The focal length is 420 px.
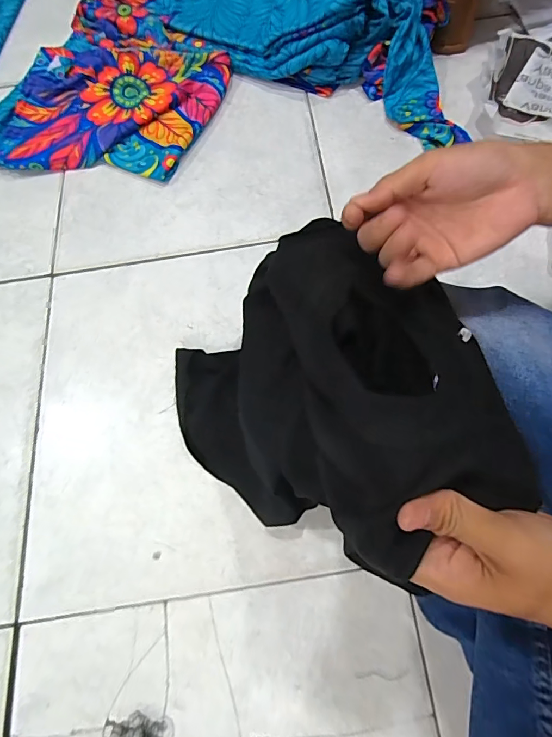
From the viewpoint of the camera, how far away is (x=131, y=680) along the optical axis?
0.49m

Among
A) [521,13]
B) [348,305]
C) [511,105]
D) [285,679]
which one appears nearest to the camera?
[348,305]

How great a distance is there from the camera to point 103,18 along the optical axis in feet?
2.10

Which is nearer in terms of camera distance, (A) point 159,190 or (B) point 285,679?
(B) point 285,679

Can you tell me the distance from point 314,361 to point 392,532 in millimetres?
119

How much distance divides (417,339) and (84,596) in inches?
17.09

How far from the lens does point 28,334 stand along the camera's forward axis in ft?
1.90

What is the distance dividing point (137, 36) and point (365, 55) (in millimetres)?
388

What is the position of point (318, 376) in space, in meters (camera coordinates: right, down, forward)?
(0.032, 0.000, 0.302)

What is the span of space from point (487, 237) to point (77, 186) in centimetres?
59.9

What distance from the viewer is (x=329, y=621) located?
0.48 metres

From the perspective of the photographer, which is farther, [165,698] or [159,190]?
[159,190]

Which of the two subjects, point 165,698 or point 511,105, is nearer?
point 165,698

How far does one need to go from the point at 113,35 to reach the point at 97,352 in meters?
0.54

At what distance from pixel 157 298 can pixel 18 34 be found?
0.65 m

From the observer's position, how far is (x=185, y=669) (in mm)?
491

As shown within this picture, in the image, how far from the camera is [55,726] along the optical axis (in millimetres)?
488

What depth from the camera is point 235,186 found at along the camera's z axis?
1.954 ft

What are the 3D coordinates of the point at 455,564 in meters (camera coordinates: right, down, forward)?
(0.096, 0.098, 0.240)

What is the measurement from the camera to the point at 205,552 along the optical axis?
0.50 meters

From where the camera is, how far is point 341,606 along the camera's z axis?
0.48 m

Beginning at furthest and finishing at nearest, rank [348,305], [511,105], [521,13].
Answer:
[521,13] → [511,105] → [348,305]

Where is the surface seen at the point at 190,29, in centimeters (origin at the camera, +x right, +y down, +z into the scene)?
(-14.7, -58.8, 64.2)
